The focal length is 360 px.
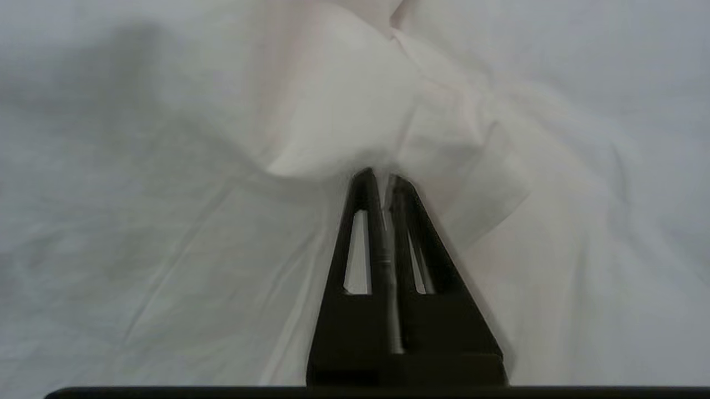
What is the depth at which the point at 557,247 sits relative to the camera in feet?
0.65

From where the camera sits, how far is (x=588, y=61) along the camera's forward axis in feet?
0.72

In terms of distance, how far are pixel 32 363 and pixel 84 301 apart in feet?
0.12

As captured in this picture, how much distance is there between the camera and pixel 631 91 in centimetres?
21.1

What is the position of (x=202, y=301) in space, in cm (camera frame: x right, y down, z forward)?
(-7.7, 5.0, 17.7)

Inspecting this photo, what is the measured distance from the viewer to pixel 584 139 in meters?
0.21

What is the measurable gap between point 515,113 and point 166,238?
0.21 metres

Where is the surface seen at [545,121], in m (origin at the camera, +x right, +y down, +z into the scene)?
(0.114, -0.048, 0.215)

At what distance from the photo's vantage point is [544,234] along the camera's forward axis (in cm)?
20.0

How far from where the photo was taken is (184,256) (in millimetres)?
171

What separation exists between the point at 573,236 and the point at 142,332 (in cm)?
23.1

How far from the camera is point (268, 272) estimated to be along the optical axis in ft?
0.58

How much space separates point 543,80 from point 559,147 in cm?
4.5

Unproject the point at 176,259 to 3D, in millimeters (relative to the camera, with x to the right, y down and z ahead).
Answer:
(-86, 28, 170)

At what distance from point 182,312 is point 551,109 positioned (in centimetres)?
23.7

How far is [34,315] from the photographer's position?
0.16 meters

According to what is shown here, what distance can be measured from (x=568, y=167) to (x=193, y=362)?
23.1 cm

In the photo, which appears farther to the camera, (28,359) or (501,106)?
(501,106)

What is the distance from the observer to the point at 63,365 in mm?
166
